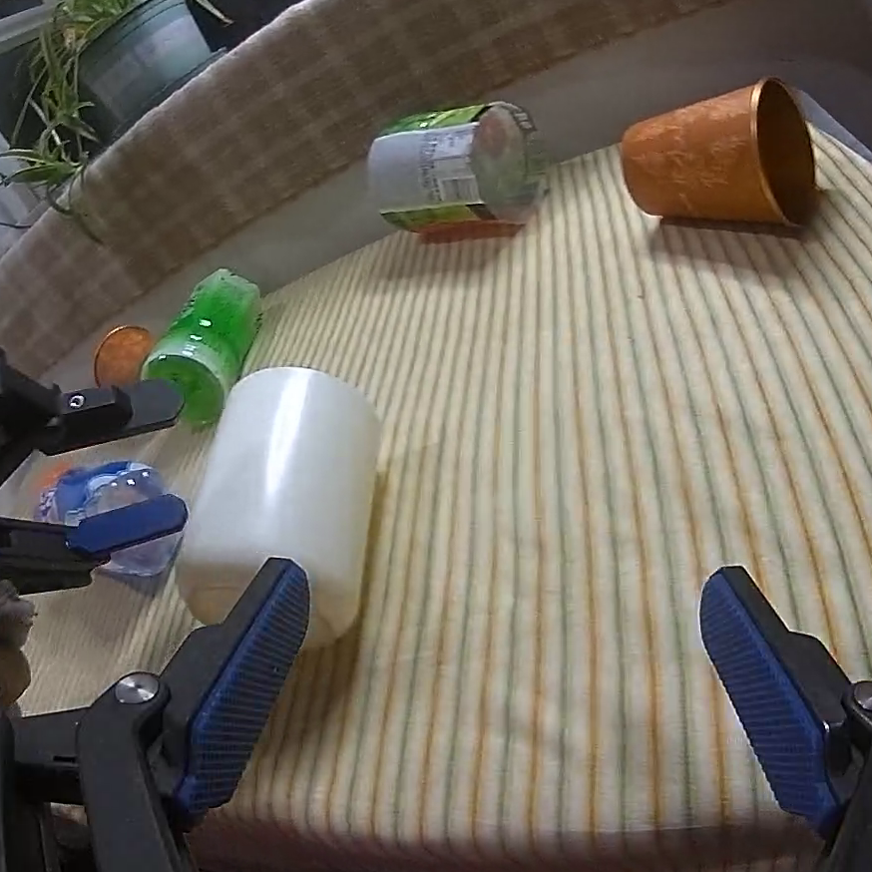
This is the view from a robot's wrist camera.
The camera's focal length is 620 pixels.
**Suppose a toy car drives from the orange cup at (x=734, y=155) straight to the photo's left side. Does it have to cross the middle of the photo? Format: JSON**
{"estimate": "yes"}

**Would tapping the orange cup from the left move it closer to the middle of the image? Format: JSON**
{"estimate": "no"}

